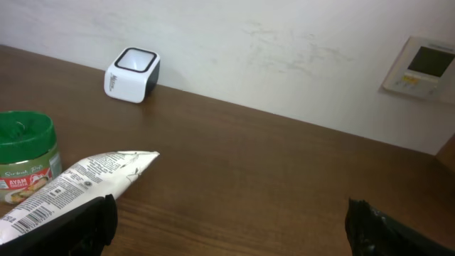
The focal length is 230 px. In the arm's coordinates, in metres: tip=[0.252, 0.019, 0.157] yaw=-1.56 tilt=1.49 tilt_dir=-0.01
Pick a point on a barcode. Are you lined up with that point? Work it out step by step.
Barcode: at (29, 222)
Where the gripper would land if lowered straight down: below the picture
Gap right in the picture ≈ -0.144 m
Gap up in the picture ≈ 0.064 m
Picture right, in the arm's axes = (cos(yaw), sin(yaw)) = (cos(-1.56), sin(-1.56)) = (0.011, -1.000)
Picture up, in the arm's axes = (-sin(yaw), cos(yaw)) = (1.000, 0.011)
Move = gap right × picture right + gap up × picture up = -0.144 × (0.011, -1.000) + 0.064 × (1.000, 0.011) = (0.062, 0.145) m
Goal = tip + move = (0.252, 0.019) + (0.062, 0.145) = (0.314, 0.164) m
Distance to move = √(0.062² + 0.145²) = 0.158 m
Lined up (within 0.02 m)? 0.158 ≥ 0.02, so no
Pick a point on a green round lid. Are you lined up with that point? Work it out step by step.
Green round lid: at (27, 132)
Where the gripper would land if lowered straight down: below the picture
Gap right in the picture ≈ -0.191 m
Gap up in the picture ≈ 0.136 m
Picture right, in the arm's axes = (cos(yaw), sin(yaw)) = (cos(-1.56), sin(-1.56)) = (0.011, -1.000)
Picture up, in the arm's axes = (-sin(yaw), cos(yaw)) = (1.000, 0.011)
Move = gap right × picture right + gap up × picture up = -0.191 × (0.011, -1.000) + 0.136 × (1.000, 0.011) = (0.134, 0.192) m
Goal = tip + move = (0.252, 0.019) + (0.134, 0.192) = (0.386, 0.211) m
Distance to move = √(0.134² + 0.192²) = 0.234 m
Lined up (within 0.02 m)? 0.234 ≥ 0.02, so no
